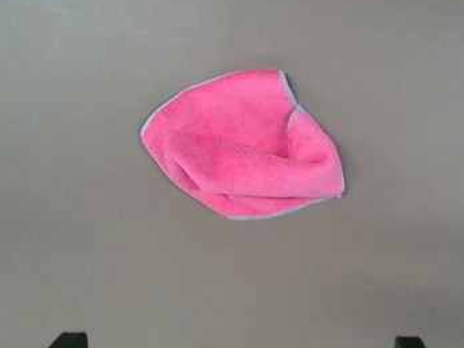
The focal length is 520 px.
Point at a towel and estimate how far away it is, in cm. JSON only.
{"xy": [233, 139], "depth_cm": 55.4}
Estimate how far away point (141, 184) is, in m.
0.565
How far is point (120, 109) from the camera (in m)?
0.554
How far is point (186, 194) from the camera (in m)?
0.566
